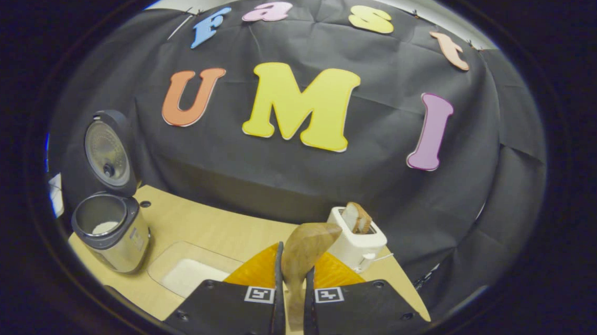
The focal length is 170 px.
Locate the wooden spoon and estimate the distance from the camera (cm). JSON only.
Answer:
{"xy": [302, 254], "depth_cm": 8.1}

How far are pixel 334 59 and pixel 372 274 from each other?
0.803 m

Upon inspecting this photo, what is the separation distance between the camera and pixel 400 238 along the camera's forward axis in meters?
0.575

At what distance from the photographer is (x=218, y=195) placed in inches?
25.43

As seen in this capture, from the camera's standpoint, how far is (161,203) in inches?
22.50

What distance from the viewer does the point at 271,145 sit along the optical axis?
57.4cm

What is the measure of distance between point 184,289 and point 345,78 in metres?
0.801

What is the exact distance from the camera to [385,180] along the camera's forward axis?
52.9cm

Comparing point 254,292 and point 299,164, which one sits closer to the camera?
point 254,292

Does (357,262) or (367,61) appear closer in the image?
(357,262)

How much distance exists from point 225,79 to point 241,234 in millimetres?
667

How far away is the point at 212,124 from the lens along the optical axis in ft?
1.930

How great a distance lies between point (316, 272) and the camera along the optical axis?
82 millimetres

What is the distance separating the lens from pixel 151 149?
2.126 ft

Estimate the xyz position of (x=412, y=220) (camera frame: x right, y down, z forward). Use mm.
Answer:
(469, 229, 553)

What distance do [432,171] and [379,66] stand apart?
1.505ft

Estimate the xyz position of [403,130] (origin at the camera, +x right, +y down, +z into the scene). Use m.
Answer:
(0.339, -0.141, 0.472)
